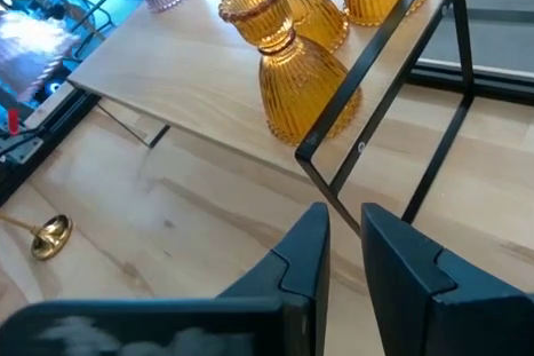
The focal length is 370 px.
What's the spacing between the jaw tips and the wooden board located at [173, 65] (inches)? 12.5
